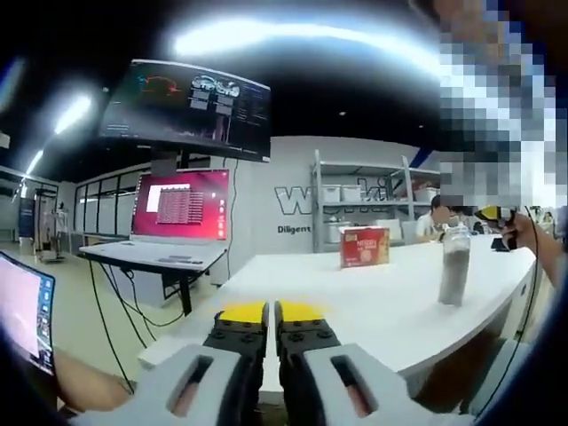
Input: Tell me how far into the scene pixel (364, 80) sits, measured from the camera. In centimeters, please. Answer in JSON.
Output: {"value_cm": 172.5}
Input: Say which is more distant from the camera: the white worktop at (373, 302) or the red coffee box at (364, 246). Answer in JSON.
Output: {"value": "red coffee box"}
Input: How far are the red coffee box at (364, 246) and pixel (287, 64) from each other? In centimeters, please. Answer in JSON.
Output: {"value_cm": 200.7}
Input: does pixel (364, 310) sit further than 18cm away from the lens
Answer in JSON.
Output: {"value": true}
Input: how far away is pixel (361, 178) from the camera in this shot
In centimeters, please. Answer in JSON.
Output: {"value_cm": 298.7}
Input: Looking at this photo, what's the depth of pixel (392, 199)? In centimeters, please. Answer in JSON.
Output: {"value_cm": 290.2}
